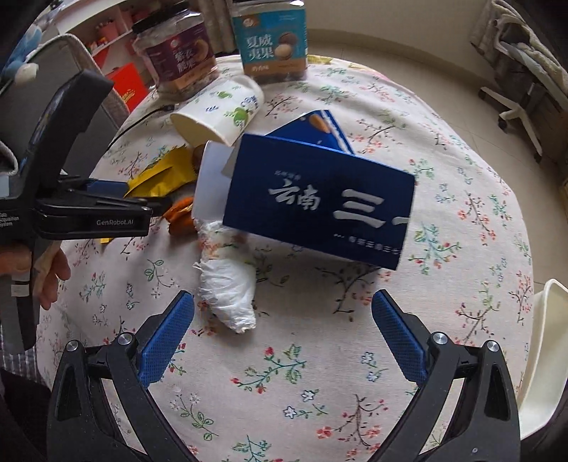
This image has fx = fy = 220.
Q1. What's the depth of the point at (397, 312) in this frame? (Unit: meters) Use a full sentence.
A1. The camera is separated from the point at (397, 312) by 0.085 m.

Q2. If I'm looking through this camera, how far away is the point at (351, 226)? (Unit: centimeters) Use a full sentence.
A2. Looking through the camera, the point at (351, 226) is about 11.4 cm away.

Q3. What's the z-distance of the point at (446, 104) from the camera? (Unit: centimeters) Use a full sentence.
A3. The camera sees the point at (446, 104) at a depth of 66.4 cm.

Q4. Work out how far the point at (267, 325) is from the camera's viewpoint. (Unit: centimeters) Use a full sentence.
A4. The camera is separated from the point at (267, 325) by 14.3 cm.

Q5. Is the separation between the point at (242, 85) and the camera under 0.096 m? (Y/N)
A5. N

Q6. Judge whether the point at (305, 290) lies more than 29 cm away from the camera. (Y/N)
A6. N

